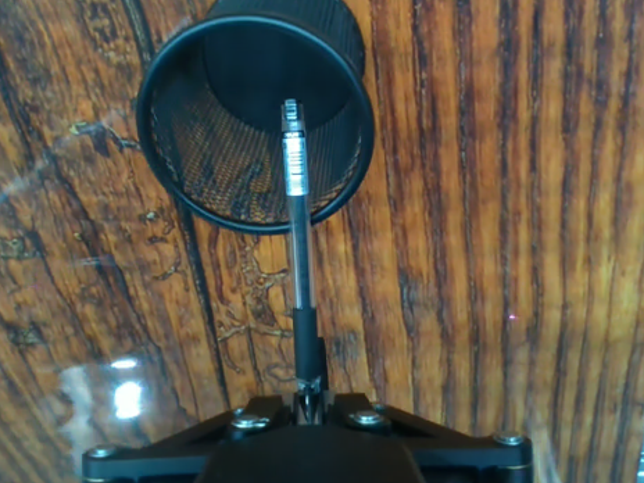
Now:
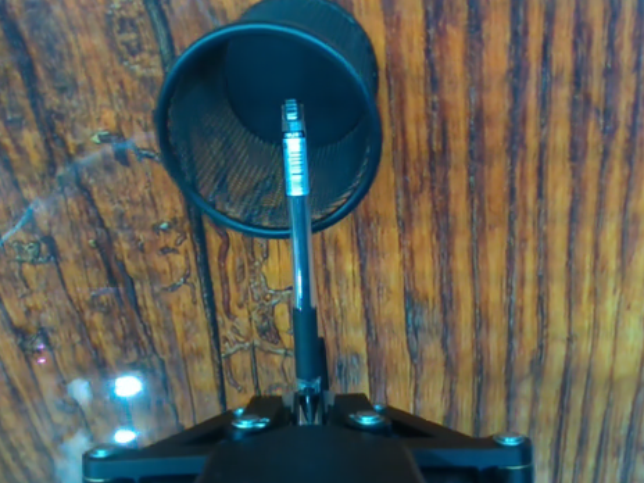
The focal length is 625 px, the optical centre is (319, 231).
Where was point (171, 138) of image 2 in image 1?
[155, 134]
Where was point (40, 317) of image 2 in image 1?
[31, 311]
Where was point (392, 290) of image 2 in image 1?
[385, 268]
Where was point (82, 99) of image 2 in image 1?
[57, 89]
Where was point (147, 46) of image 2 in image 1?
[121, 32]
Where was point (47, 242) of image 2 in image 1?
[32, 237]
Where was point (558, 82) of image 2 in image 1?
[550, 54]
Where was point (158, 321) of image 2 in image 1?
[151, 309]
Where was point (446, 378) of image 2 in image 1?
[443, 348]
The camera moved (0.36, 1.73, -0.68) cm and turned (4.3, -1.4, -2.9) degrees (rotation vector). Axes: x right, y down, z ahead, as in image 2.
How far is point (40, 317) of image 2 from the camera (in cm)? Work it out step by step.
Same point in image 1: (31, 311)
Lens distortion: small
Without the rotation = (31, 311) rotated by (-4.3, 1.4, 2.9) degrees = (41, 344)
Disparity in y = 344 - 317 = 27 px
Pixels from centre = 344 - 231 = 113 px
Depth = (focal length * move down - pixels from centre * move ahead) / disparity = (625 * 1.73 - 113 * (-0.68)) / 27 = (1081.25 - (-76.84)) / 27 = 1158.09 / 27 = 42.9 cm
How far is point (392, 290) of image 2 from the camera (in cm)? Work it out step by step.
Same point in image 1: (385, 268)
Lens distortion: small
Without the rotation = (385, 268) rotated by (-4.3, 1.4, 2.9) degrees = (398, 319)
Disparity in y = 319 - 290 = 29 px
Pixels from centre = 319 - 231 = 88 px
Depth = (focal length * move down - pixels from centre * move ahead) / disparity = (625 * 1.73 - 88 * (-0.68)) / 29 = (1081.25 - (-59.84)) / 29 = 1141.09 / 29 = 39.3 cm
